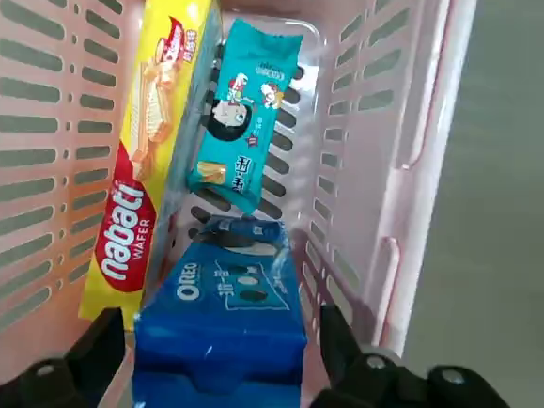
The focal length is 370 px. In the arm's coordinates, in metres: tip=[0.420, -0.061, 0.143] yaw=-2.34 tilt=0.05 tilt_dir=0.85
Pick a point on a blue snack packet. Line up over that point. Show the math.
Blue snack packet: at (225, 320)
Where the gripper would land: (224, 311)
Gap right in the picture ≈ 0.003 m
Gap up in the picture ≈ 0.010 m (as if seen from straight overhead; perspective puts the point's pixel below the landing spot)
Picture right, in the arm's axes = (cos(yaw), sin(yaw)) = (cos(-2.34), sin(-2.34)) = (-0.696, -0.718)
Picture up, in the arm's axes = (-sin(yaw), cos(yaw)) = (0.718, -0.696)
Move = gap right × picture right + gap up × picture up = 0.003 × (-0.696, -0.718) + 0.010 × (0.718, -0.696) = (0.005, -0.009) m
New position = tip + move = (0.420, -0.061) + (0.005, -0.009) = (0.425, -0.070) m
Length of the move = √(0.005² + (-0.009)²) = 0.010 m
Lined up to begin with (within 0.02 m)? 0.010 < 0.02, so yes
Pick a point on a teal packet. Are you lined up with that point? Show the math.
Teal packet: at (245, 116)
Where the gripper would land: (224, 311)
Gap right in the picture ≈ 0.005 m
Gap up in the picture ≈ 0.088 m
Picture right, in the arm's axes = (cos(yaw), sin(yaw)) = (cos(-2.34), sin(-2.34)) = (-0.696, -0.718)
Picture up, in the arm's axes = (-sin(yaw), cos(yaw)) = (0.718, -0.696)
Move = gap right × picture right + gap up × picture up = 0.005 × (-0.696, -0.718) + 0.088 × (0.718, -0.696) = (0.060, -0.065) m
New position = tip + move = (0.420, -0.061) + (0.060, -0.065) = (0.480, -0.126) m
Length of the move = √(0.060² + (-0.065)²) = 0.088 m
Lined up (within 0.02 m)? 0.088 ≥ 0.02, so no
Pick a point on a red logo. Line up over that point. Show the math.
Red logo: at (127, 229)
Where the gripper would land: (224, 311)
Gap right in the picture ≈ -0.058 m
Gap up in the picture ≈ 0.025 m
Picture right, in the arm's axes = (cos(yaw), sin(yaw)) = (cos(-2.34), sin(-2.34)) = (-0.696, -0.718)
Picture up, in the arm's axes = (-sin(yaw), cos(yaw)) = (0.718, -0.696)
Move = gap right × picture right + gap up × picture up = -0.058 × (-0.696, -0.718) + 0.025 × (0.718, -0.696) = (0.058, 0.024) m
New position = tip + move = (0.420, -0.061) + (0.058, 0.024) = (0.478, -0.037) m
Length of the move = √(0.058² + 0.024²) = 0.063 m
Lined up to begin with (within 0.02 m)? 0.063 ≥ 0.02, so no
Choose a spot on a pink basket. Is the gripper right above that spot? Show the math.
Pink basket: at (413, 126)
Where the gripper would land: (224, 311)
Gap right in the picture ≈ 0.073 m
Gap up in the picture ≈ 0.077 m
Picture right, in the arm's axes = (cos(yaw), sin(yaw)) = (cos(-2.34), sin(-2.34)) = (-0.696, -0.718)
Picture up, in the arm's axes = (-sin(yaw), cos(yaw)) = (0.718, -0.696)
Move = gap right × picture right + gap up × picture up = 0.073 × (-0.696, -0.718) + 0.077 × (0.718, -0.696) = (0.004, -0.106) m
New position = tip + move = (0.420, -0.061) + (0.004, -0.106) = (0.424, -0.167) m
Length of the move = √(0.004² + (-0.106)²) = 0.106 m
Lined up (within 0.02 m)? 0.106 ≥ 0.02, so no
